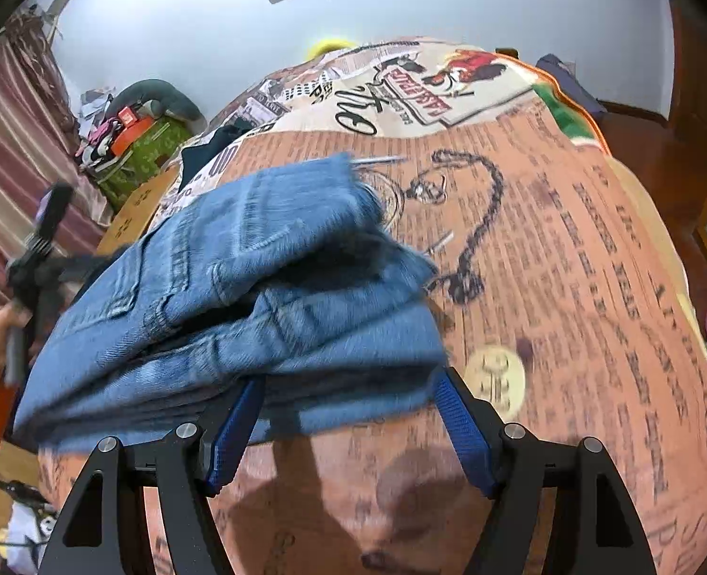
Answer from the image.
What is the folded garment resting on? A bed with a printed cover
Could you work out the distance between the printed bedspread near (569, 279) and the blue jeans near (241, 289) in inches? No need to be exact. 7
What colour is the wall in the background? Pale bluish white
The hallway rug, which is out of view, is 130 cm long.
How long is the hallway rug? 130 cm
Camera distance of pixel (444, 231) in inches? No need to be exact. 9
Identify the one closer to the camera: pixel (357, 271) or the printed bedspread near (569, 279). pixel (357, 271)
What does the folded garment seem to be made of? It seems to be made of denim.
